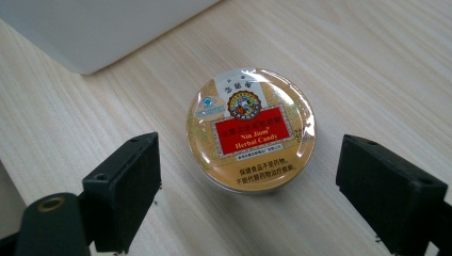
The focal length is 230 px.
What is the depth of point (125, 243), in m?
0.069
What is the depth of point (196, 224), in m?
0.132
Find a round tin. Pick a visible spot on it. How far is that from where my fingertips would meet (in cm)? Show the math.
Where the fingertips would meet: at (243, 141), depth ≈ 11.2 cm
Round tin: at (252, 122), depth ≈ 12.6 cm
Forward = object depth - fingertip depth = 12.6 - 11.2 = 1.4 cm
Right of the fingertips ≈ 0.6 cm
Down from the fingertips ≈ -1.0 cm
Distance = √(forward² + right² + down²) = √(1.4² + 0.6² + (-1.0)²) = 1.8 cm
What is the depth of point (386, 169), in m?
0.071
